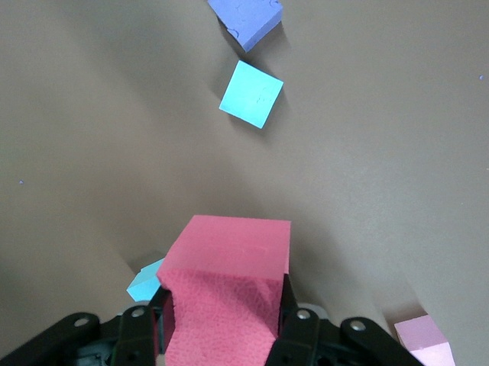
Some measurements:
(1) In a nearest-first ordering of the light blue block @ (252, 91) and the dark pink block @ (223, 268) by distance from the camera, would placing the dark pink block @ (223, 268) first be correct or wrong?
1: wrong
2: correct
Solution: 2
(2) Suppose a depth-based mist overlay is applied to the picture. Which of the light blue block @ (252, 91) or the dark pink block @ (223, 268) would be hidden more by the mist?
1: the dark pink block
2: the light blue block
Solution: 2
